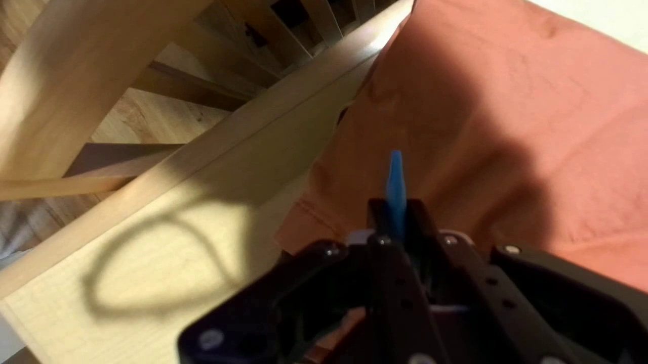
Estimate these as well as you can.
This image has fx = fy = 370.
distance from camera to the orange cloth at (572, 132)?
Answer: I'd estimate 0.246 m.
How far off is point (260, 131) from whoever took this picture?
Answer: The depth is 0.305 m.
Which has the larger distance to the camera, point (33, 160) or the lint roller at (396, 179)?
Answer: I'd go with point (33, 160).
